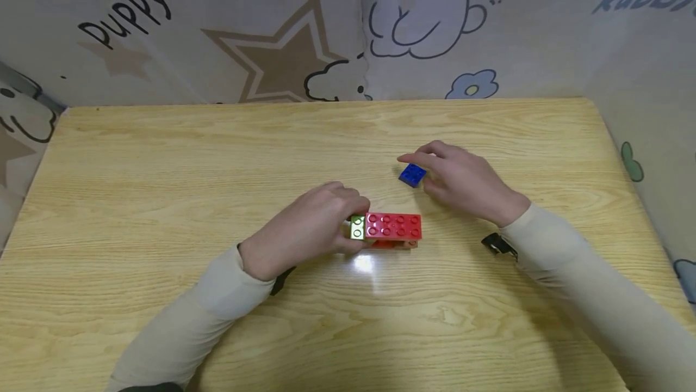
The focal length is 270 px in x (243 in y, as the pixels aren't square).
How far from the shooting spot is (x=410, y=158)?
391 millimetres

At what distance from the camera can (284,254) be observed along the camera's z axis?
0.825ft

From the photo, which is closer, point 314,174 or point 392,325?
point 392,325

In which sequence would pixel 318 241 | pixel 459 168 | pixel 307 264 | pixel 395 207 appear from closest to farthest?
pixel 318 241 → pixel 459 168 → pixel 307 264 → pixel 395 207

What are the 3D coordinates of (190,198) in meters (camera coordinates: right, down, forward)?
(-0.253, 0.003, 0.428)

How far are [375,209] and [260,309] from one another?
0.765ft

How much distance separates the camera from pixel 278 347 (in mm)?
354

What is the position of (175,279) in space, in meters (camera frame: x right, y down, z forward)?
(-0.247, 0.131, 0.382)

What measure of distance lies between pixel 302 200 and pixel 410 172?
218 mm

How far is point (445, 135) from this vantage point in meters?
0.48

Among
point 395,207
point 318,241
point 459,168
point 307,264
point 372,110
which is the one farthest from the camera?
point 372,110

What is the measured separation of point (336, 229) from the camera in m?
0.27

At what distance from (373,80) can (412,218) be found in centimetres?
29.7

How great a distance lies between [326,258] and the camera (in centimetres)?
39.8

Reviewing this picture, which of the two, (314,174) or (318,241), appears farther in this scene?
(314,174)

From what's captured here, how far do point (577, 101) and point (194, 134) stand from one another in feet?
2.34

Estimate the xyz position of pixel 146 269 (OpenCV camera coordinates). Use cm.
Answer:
(-29.2, 11.7, 38.6)

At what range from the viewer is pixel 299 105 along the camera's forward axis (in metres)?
0.50

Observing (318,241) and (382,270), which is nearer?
(318,241)

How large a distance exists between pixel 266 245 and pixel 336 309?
18.5 centimetres

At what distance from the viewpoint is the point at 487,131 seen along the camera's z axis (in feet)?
1.59

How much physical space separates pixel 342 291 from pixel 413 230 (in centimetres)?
15.8

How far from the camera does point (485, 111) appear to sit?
49.9 cm
